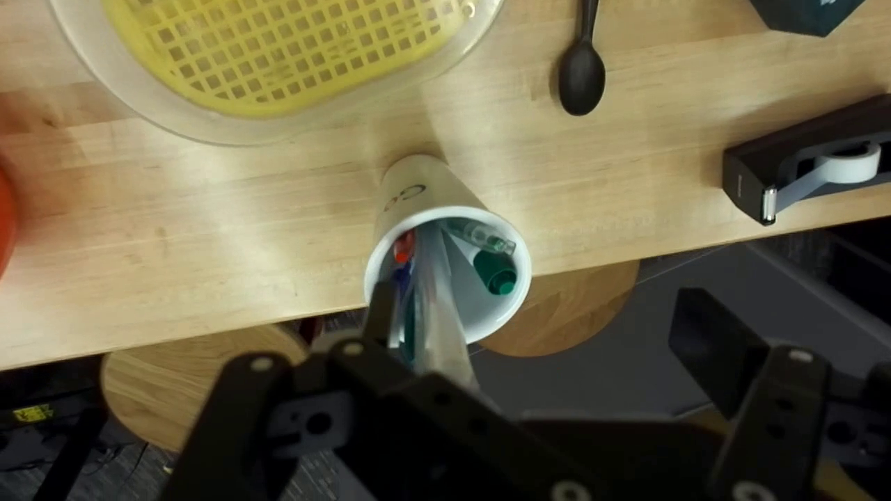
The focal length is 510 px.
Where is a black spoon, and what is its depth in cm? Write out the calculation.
Location: (582, 70)
Opposite edges: (562, 58), (600, 58)
Span in pixels = 600 - 562 = 38 px
Actual span ≈ 2.6 cm
Depth = focal length · actual span / span in pixels = 510 · 2.6 / 38 = 34.9 cm
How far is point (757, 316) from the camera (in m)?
1.145
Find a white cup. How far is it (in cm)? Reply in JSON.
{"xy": [425, 195], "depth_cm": 27.9}
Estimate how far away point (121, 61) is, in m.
0.279
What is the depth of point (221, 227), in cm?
38.0
